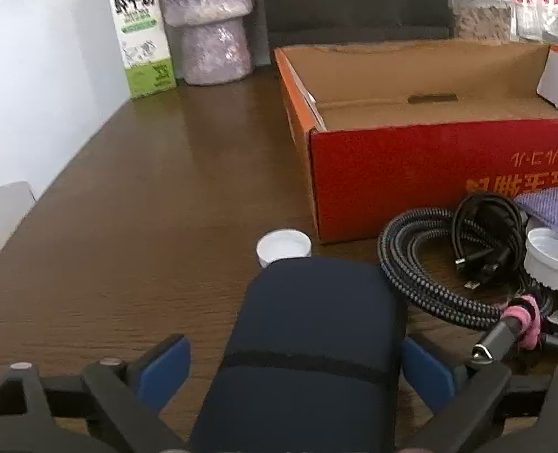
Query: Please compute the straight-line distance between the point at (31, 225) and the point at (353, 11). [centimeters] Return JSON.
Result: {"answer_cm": 47.0}
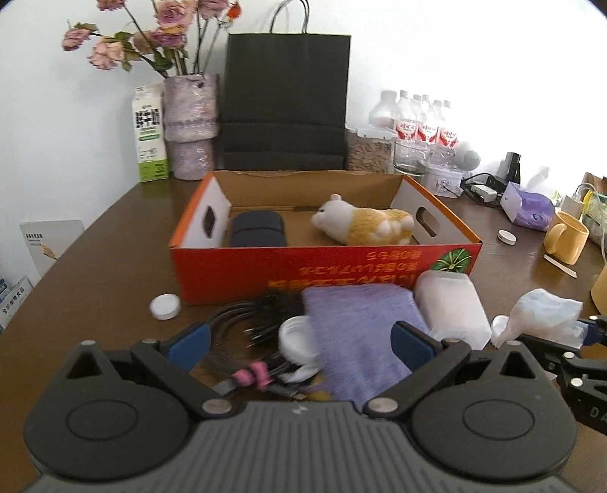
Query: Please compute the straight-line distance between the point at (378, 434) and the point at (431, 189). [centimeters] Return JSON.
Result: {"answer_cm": 64.0}
